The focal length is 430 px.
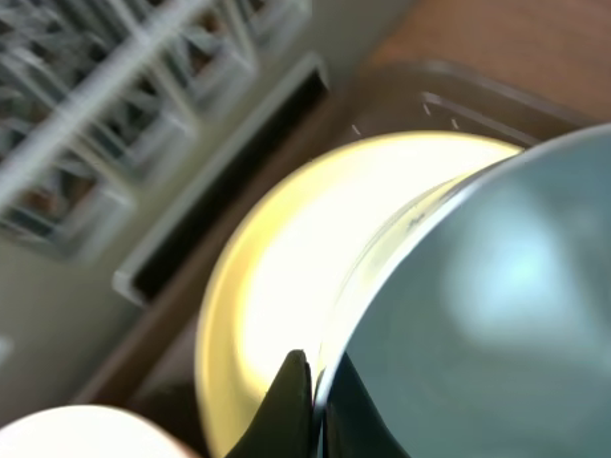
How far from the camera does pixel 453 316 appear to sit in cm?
12.4

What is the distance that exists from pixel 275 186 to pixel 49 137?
110mm

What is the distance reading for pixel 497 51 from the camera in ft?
0.81

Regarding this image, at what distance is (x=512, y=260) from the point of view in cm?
12.3

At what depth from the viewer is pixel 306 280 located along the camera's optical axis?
0.20 m

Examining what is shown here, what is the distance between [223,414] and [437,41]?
0.23 metres

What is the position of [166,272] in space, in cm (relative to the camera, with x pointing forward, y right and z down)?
(20.9, -6.7, 2.1)

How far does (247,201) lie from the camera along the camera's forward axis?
225mm

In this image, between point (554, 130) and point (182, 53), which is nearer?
point (182, 53)

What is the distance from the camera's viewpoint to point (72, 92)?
0.912ft

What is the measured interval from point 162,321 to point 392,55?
0.651 feet

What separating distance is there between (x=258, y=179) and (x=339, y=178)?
0.148 feet

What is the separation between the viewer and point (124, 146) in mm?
164

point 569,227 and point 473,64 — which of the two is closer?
point 569,227

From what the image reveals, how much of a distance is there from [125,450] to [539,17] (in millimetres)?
305

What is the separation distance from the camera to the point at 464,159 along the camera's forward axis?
0.20m

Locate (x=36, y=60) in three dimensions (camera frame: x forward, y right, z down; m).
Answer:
(0.294, -0.184, -0.116)

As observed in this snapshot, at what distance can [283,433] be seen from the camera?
6.0 centimetres

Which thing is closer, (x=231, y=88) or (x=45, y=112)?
(x=231, y=88)

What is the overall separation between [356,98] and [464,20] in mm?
91

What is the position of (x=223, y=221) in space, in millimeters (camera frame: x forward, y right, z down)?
(220, -42, -4)

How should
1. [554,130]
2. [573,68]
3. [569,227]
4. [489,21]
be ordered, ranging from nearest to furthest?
[569,227] < [554,130] < [573,68] < [489,21]

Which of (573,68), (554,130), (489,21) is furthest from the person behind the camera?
(489,21)
